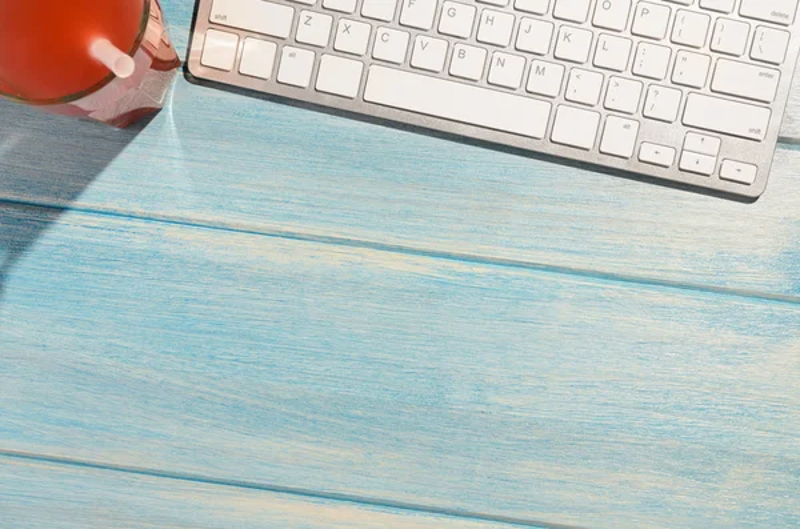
Can u tell how long the shift key at [727, 116] is
[A] 0.020 meters [B] 0.042 meters
=> B
Longest side of the space bar key at [456, 101] — how long?
[A] 0.091 meters [B] 0.014 meters [C] 0.027 meters [D] 0.049 meters
=> A
How far back from the lens is the space bar key at [456, 101]?
[A] 0.586 meters [B] 0.992 meters
=> A
